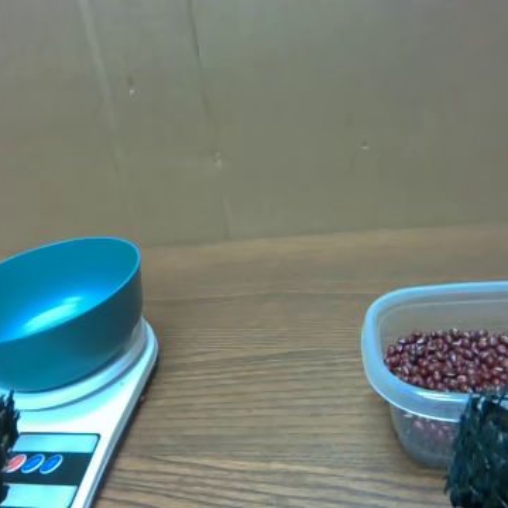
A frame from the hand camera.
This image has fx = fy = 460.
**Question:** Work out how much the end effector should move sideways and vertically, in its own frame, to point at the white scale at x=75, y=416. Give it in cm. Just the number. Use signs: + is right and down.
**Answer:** [-12.3, 18.2]

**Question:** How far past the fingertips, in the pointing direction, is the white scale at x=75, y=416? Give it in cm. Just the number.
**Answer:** 18.6

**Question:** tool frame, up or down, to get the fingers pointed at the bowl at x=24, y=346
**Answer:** down

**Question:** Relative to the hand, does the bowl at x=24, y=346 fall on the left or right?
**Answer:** left

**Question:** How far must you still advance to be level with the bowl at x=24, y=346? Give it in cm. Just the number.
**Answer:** 18.0

